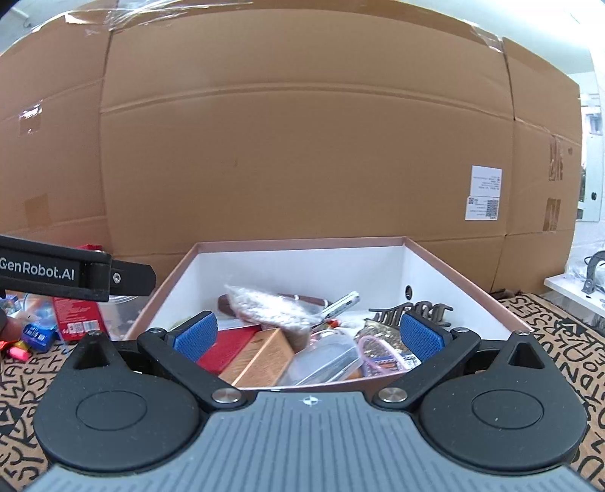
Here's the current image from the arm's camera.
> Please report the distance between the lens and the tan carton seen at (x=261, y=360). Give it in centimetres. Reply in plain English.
The estimated depth of the tan carton seen at (x=261, y=360) from the camera is 19.9 centimetres.
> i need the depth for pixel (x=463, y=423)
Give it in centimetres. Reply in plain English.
From the lens, pixel (x=463, y=423) is about 4.2 centimetres away.
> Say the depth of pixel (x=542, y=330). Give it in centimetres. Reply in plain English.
Pixel (x=542, y=330) lies at roughly 32.6 centimetres from the camera.
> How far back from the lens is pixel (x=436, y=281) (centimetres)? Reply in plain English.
Pixel (x=436, y=281) has a depth from the camera of 31.0 centimetres.
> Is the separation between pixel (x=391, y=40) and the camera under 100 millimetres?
no
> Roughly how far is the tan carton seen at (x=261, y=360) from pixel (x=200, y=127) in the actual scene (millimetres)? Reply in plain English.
distance from the tan carton seen at (x=261, y=360) to pixel (x=200, y=127) is roughly 287 millimetres
